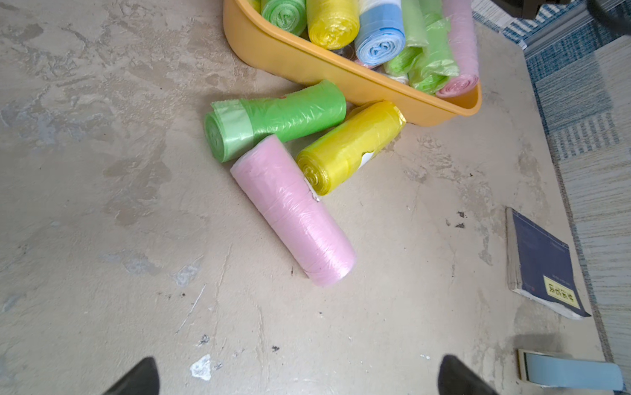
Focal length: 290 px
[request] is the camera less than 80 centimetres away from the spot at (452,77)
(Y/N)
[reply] Y
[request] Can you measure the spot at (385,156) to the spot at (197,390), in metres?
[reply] 0.308 metres
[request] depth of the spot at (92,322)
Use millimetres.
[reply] 188 millimetres
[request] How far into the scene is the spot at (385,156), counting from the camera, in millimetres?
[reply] 377 millimetres
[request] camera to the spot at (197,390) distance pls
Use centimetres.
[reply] 21.1 centimetres
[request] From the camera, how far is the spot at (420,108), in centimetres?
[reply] 35.9 centimetres
